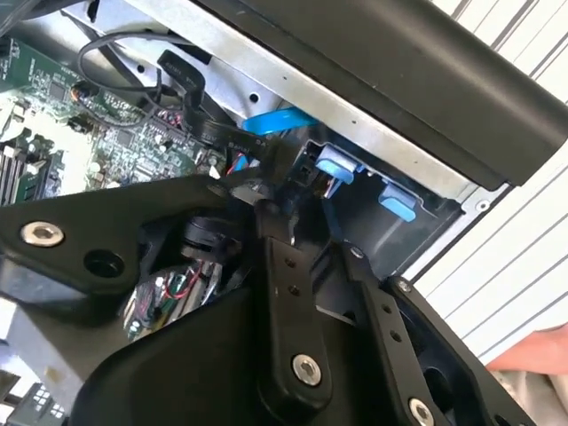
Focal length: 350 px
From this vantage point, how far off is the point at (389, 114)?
about 122 mm

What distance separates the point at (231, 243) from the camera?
about 109 mm

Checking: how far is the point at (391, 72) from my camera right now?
about 115 mm

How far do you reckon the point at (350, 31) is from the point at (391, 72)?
about 19 mm

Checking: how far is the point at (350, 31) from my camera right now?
about 110 mm

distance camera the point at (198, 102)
about 131 mm

